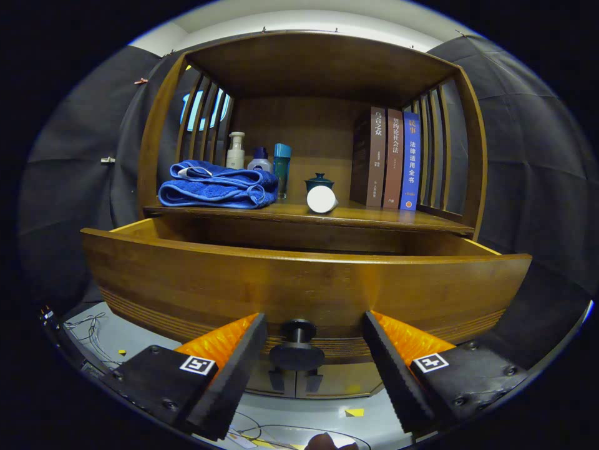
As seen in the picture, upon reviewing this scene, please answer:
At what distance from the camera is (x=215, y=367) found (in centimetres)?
6.3

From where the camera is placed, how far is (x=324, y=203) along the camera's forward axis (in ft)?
0.866

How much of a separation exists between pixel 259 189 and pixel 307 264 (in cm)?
19.8

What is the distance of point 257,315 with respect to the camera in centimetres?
12.9

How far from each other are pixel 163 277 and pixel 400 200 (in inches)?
17.47

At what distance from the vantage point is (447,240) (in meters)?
0.265

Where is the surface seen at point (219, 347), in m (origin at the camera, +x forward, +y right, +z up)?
(0.086, -0.046, -0.075)

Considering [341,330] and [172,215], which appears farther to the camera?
[172,215]

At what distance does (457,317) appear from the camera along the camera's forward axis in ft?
0.427

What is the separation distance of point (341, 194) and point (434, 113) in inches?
14.53

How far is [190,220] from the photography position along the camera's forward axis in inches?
13.89

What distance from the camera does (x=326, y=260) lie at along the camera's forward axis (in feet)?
0.403

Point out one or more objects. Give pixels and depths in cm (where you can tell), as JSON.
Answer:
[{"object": "folded blue towel", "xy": [218, 185], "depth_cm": 27.9}, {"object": "blue-capped bottle", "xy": [281, 161], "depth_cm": 43.8}, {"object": "small white cylinder", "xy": [322, 199], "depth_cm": 26.3}, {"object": "countertop", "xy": [385, 215]}, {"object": "round dark knob", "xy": [297, 344]}, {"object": "white pump bottle", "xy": [234, 150], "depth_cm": 44.8}]

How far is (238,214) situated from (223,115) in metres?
0.476

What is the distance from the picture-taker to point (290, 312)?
13.3cm

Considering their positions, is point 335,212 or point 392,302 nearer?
point 392,302

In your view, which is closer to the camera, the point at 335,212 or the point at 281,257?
the point at 281,257

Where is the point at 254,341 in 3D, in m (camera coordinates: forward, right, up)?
(0.104, -0.029, -0.081)
